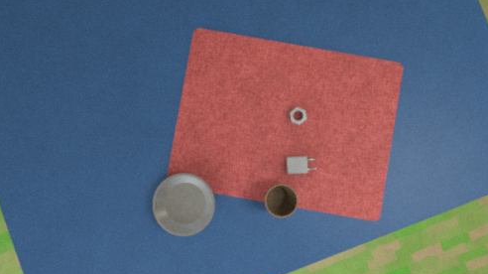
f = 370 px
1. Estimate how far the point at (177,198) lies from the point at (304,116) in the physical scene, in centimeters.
Around 31.1 centimetres
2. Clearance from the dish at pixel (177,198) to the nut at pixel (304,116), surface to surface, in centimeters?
Around 21.3 centimetres
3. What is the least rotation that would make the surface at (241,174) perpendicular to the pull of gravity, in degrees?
Around 0 deg
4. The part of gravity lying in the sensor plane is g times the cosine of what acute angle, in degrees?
Around 88 deg
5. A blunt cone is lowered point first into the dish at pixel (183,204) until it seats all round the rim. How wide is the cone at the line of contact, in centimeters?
Around 11.7 centimetres
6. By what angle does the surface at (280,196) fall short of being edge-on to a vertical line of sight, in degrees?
Around 90 deg
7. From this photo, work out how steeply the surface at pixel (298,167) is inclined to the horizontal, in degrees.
Around 2 deg
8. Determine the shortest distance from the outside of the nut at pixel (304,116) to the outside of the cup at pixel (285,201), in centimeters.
Around 12.7 centimetres
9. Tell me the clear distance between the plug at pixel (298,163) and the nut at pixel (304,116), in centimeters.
Around 6.4 centimetres
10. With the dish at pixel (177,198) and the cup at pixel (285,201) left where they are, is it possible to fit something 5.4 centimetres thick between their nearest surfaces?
Yep
